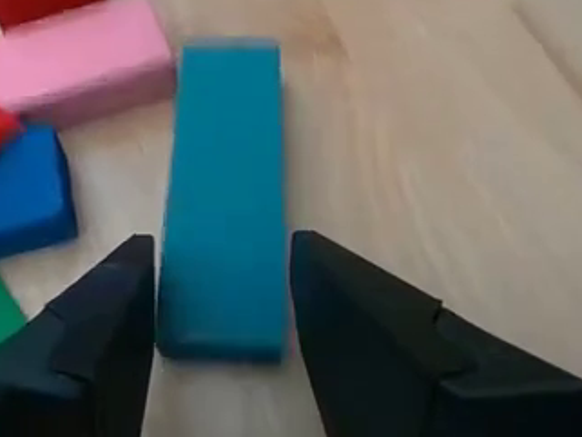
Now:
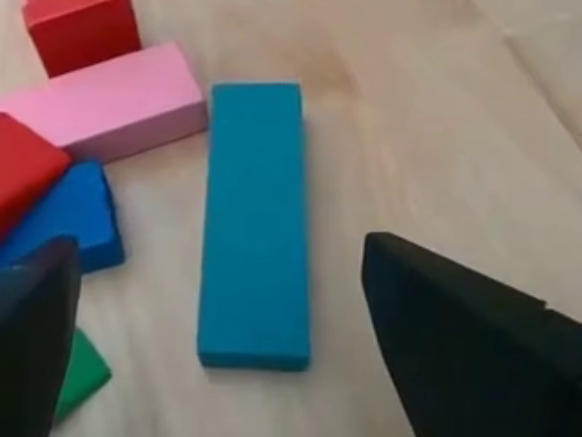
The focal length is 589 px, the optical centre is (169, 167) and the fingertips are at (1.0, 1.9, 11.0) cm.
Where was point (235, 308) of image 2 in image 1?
[202, 294]
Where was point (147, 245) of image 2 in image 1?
[104, 220]
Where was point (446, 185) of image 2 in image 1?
[444, 157]
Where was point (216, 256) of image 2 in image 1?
[179, 231]
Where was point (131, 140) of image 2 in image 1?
[90, 103]
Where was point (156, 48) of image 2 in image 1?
[123, 3]
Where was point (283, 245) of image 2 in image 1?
[256, 220]
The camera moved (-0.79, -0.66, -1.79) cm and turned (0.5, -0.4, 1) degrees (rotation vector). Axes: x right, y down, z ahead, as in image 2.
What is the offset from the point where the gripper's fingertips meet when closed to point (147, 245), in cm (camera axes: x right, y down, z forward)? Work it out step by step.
Match in image 1: (104, 220)
Lens distortion: small
Corrected for the turn = (104, 220) rotated by (-0.5, 0.4, -1) degrees = (109, 226)
Shift in x = 109 - 147 = -38 px
Pixels from centre = 109 - 169 = -60 px
Depth = (focal length · move right - pixels from centre · move ahead) / shift = (589 · (-0.79) - (-60) · (-1.79)) / (-38) = (-465.31 - 107.4) / (-38) = -572.71 / (-38) = 15.1 cm
Right of the camera = (x - centre x) · depth / focal length = (147 - 169) · 15.1 / 589 = -0.6 cm
Down from the camera = (y - centre y) · depth / focal length = (245 - 167) · 15.1 / 589 = 2.0 cm
From the fingertips = (right, down, depth) - fingertips = (-0.6, 2.0, 15.1) - (1.0, 1.9, 11.0) = (-1.6, 0.1, 4.1) cm
Between the fingers? no
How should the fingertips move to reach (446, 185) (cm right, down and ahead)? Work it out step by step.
Match in image 1: (444, 157)
Lens distortion: small
Corrected for the turn = (444, 157) rotated by (-0.5, 0.4, -1) degrees = (449, 157)
Shift in y = 157 - 185 = -28 px
Pixels from centre = 157 - 167 = -10 px
Depth = (focal length · move down - pixels from centre · move ahead) / shift = (589 · (-0.66) - (-10) · (-1.79)) / (-28) = (-388.74 - 17.9) / (-28) = -406.64 / (-28) = 14.5 cm
Right of the camera = (x - centre x) · depth / focal length = (446 - 169) · 14.5 / 589 = 6.8 cm
Down from the camera = (y - centre y) · depth / focal length = (185 - 167) · 14.5 / 589 = 0.4 cm
From the fingertips = (right, down, depth) - fingertips = (6.8, 0.4, 14.5) - (1.0, 1.9, 11.0) = (5.8, -1.5, 3.5) cm
Between the fingers? no
